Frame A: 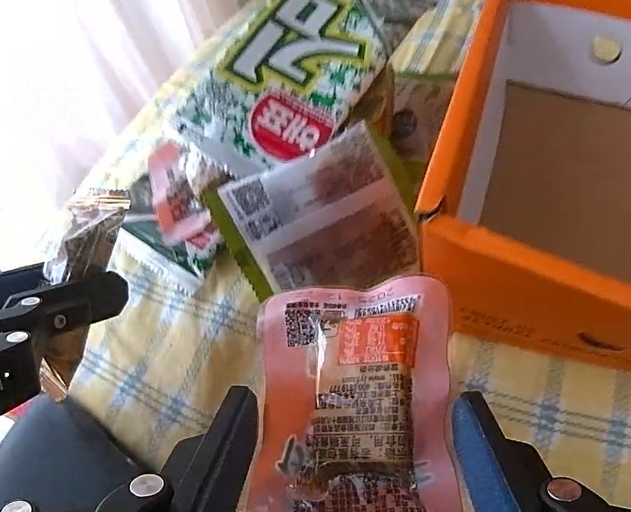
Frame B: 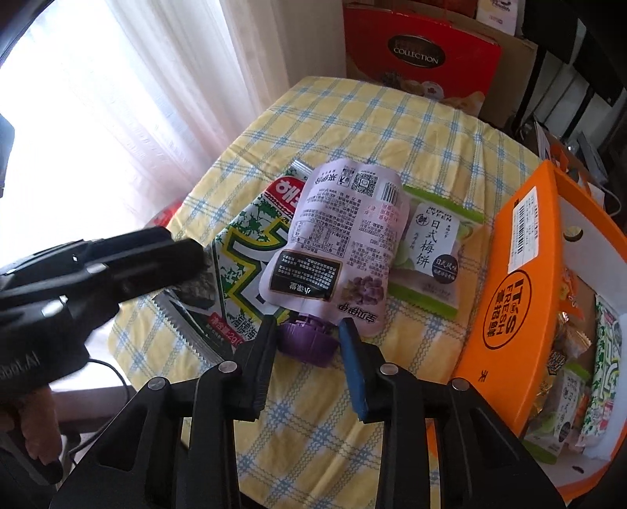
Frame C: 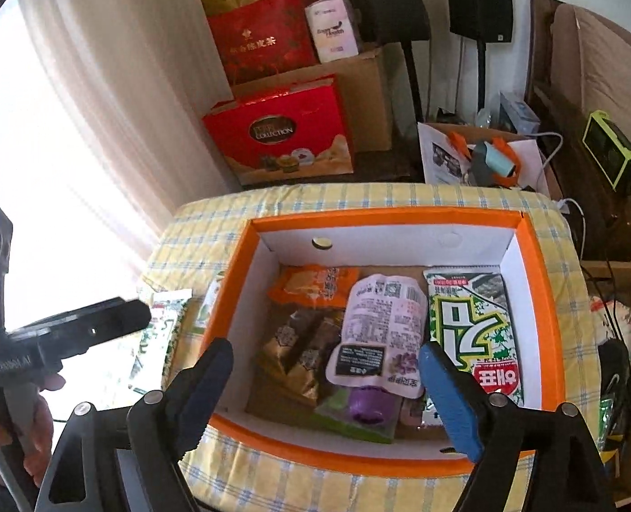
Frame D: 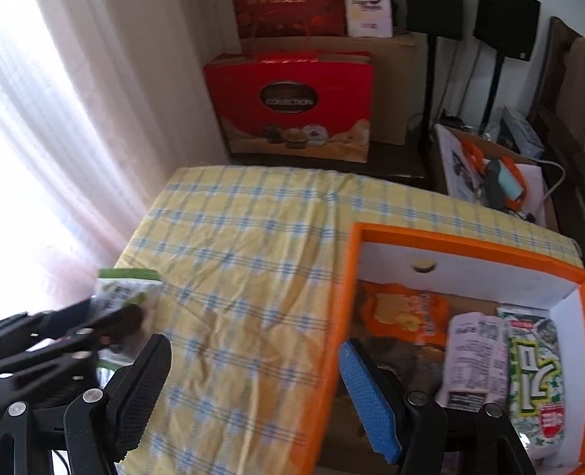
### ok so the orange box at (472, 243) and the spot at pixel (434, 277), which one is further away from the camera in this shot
the spot at pixel (434, 277)

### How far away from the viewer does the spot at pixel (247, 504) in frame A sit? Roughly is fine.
11 cm

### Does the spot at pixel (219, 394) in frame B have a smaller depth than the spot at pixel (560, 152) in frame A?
yes

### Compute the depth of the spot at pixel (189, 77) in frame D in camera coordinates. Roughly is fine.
37 cm

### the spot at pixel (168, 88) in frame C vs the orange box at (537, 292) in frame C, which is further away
the spot at pixel (168, 88) in frame C

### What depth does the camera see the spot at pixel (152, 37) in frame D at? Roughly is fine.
28 cm

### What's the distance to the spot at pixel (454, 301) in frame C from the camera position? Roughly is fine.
20 cm

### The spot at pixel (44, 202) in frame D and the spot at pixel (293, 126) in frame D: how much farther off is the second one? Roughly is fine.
27 cm

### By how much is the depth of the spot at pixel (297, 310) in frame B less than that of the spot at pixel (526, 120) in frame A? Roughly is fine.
12 cm

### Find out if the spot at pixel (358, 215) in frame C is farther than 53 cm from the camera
no

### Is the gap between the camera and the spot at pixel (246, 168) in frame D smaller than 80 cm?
yes

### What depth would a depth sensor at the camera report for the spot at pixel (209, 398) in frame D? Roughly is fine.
19 cm

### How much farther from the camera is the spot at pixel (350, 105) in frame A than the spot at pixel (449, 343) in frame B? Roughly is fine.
8 cm

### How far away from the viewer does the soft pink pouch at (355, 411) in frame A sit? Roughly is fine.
12 cm

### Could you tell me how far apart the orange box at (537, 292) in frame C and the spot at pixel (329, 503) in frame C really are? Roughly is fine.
22 cm

